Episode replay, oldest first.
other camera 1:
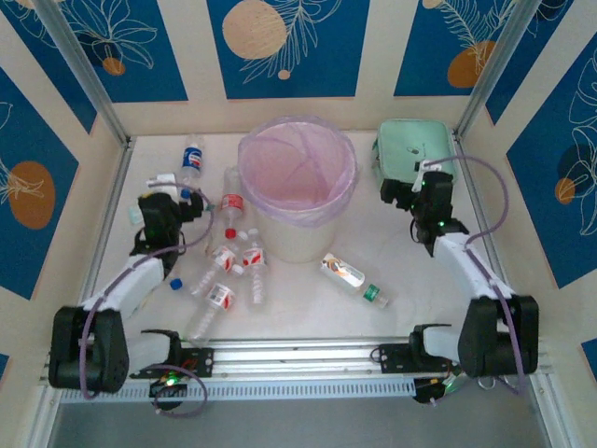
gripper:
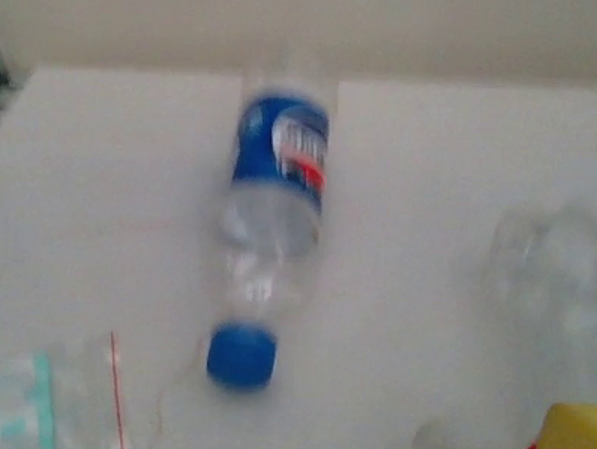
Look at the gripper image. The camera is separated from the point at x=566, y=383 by 11.5 inches.
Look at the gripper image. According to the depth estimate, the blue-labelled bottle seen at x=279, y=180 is 12.2 inches from the camera.
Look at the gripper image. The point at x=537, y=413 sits 11.1 inches from the camera.
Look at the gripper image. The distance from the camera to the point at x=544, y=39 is 18.3 inches.
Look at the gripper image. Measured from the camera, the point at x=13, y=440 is 10.2 inches away.
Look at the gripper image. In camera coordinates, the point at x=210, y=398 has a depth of 11.1 inches.
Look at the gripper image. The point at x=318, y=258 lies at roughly 13.5 inches from the camera.
